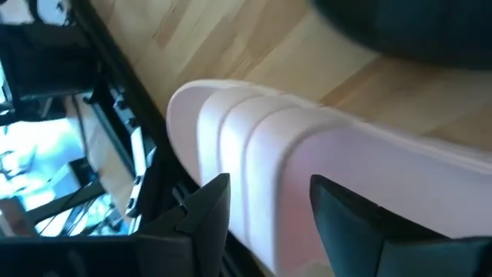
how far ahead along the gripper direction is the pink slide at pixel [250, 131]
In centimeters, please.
1.7 cm
